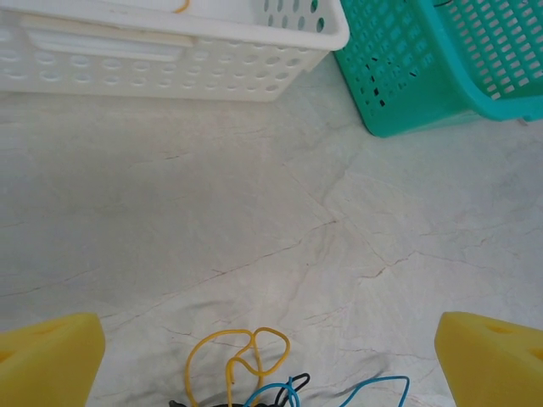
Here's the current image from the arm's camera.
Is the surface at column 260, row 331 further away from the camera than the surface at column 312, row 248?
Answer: Nope.
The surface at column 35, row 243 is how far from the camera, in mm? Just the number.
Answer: 169
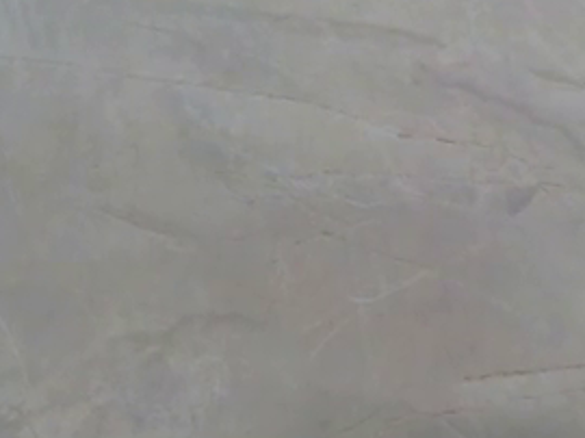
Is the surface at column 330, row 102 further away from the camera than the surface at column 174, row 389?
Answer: Yep.
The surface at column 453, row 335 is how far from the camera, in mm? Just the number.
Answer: 175
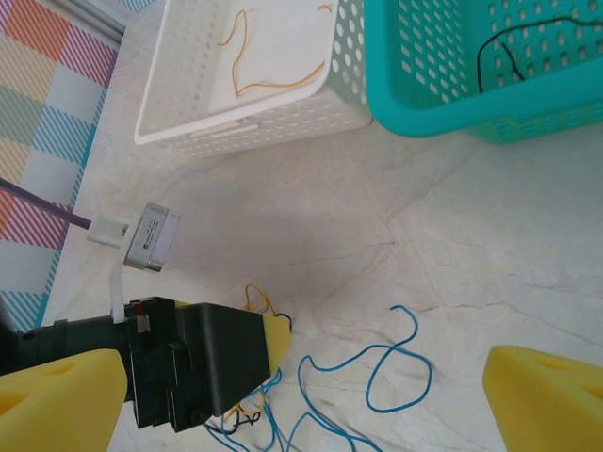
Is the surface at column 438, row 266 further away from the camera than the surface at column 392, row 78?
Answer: Yep.
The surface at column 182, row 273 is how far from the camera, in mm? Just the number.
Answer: 424
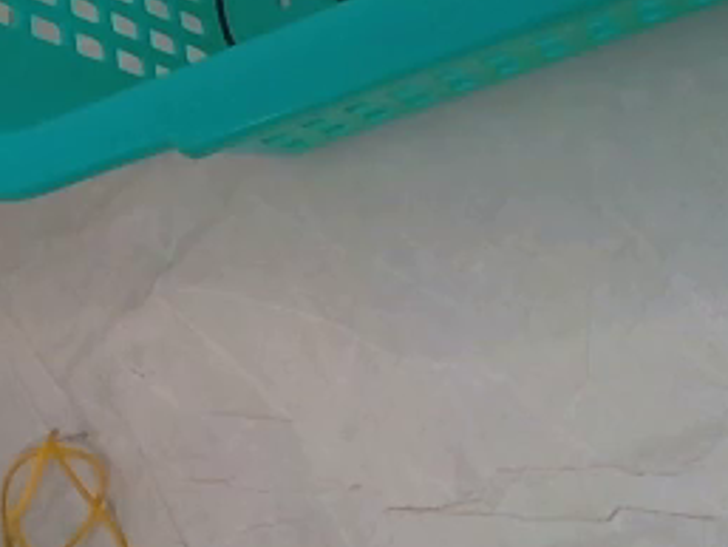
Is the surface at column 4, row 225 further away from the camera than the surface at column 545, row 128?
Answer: Yep.
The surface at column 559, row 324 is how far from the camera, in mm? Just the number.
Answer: 263
